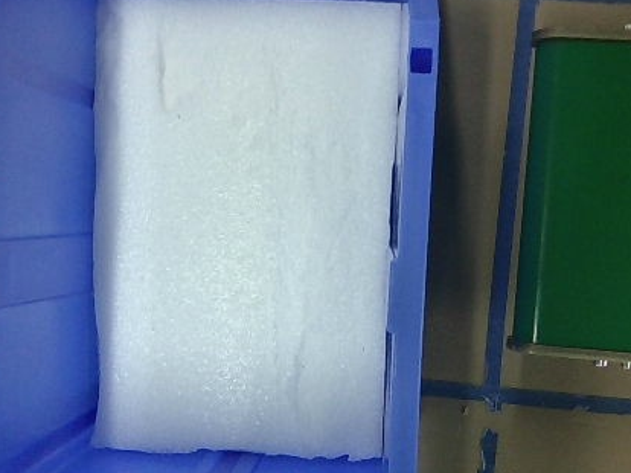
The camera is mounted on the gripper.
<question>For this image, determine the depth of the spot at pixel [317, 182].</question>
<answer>0.389 metres</answer>
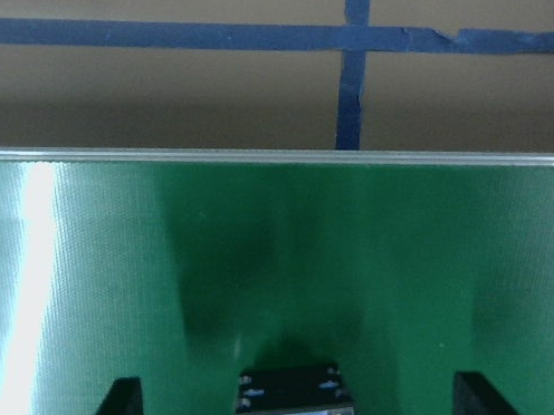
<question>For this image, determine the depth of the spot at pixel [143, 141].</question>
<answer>0.218 metres</answer>
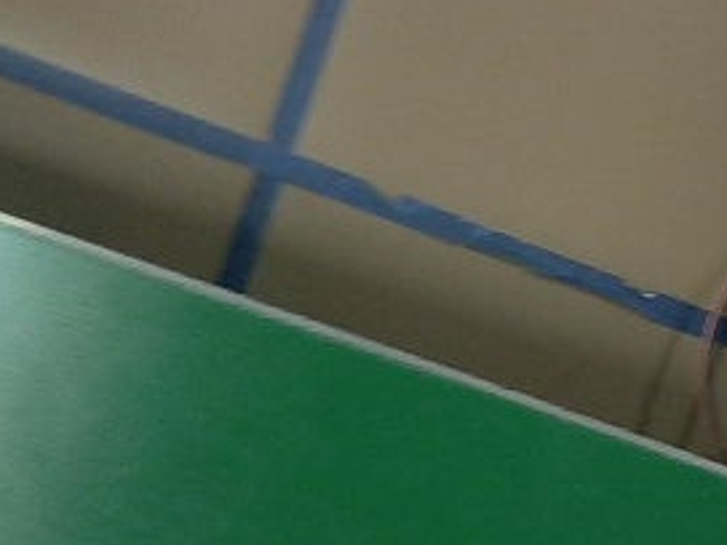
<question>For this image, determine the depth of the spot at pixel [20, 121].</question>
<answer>0.430 metres</answer>
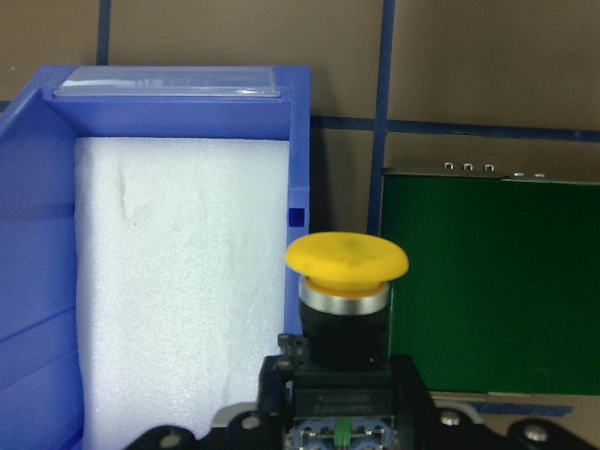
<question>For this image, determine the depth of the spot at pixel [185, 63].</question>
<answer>0.363 metres</answer>
